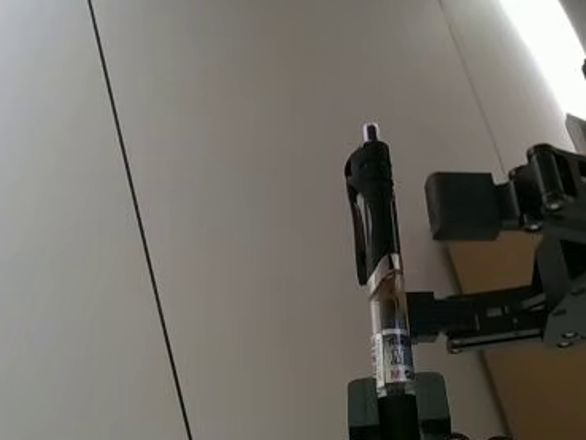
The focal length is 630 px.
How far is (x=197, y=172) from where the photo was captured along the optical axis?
26.38 inches

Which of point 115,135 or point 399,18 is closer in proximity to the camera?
point 115,135

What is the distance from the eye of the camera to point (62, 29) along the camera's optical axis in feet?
1.99

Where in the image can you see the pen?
(381, 288)

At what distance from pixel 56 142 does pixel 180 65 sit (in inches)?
7.37

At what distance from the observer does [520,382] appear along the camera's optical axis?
928 millimetres

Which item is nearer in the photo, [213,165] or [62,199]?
[62,199]

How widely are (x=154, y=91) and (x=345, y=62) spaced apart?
395mm

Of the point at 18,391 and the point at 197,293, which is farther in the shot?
the point at 197,293

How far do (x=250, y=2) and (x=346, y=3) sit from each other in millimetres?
259

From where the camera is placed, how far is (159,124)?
2.139 feet

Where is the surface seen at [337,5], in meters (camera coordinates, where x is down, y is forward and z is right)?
(-0.353, 1.012, 0.073)

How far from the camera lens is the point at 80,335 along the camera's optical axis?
0.54 metres

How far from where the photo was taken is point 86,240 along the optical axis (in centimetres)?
56.2

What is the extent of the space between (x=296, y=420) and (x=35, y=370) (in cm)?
27.9

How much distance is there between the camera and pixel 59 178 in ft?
1.83

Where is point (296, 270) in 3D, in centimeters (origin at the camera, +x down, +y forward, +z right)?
(5.8, 73.7, 0.5)

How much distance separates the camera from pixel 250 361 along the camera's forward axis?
2.144 ft
